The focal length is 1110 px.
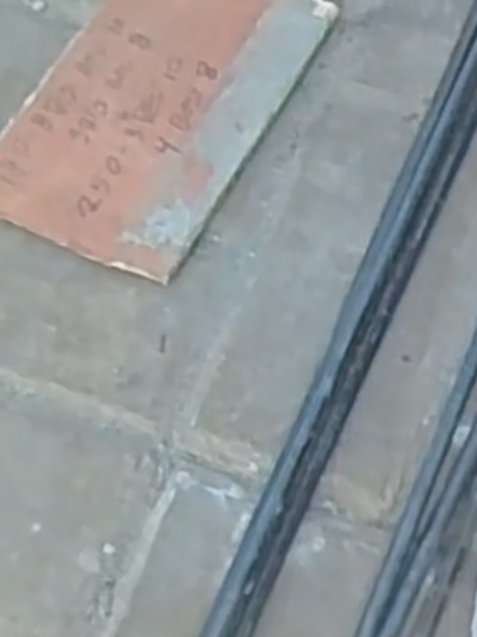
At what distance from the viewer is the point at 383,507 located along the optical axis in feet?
1.644

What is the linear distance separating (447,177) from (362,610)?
220 millimetres

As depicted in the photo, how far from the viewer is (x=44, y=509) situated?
50.2 centimetres

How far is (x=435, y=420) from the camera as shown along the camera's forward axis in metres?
0.515

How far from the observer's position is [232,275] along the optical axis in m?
0.549

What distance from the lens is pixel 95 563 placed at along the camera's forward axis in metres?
0.490

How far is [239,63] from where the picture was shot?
59.6cm

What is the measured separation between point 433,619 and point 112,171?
0.266 metres

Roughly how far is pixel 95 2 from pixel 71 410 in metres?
0.252

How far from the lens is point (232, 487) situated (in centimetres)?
50.2

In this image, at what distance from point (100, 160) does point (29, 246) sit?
5.8cm

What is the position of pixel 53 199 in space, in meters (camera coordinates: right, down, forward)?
(-0.093, -0.060, 0.556)

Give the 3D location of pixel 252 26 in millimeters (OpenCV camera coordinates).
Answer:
(8, -159, 605)

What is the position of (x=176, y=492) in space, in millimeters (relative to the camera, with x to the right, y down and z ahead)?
(-28, 78, 498)

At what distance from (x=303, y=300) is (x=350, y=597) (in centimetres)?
14.4

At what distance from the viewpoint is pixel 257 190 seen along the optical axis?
56.9 cm

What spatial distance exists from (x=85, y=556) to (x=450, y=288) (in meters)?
0.215

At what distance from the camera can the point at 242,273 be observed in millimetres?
550
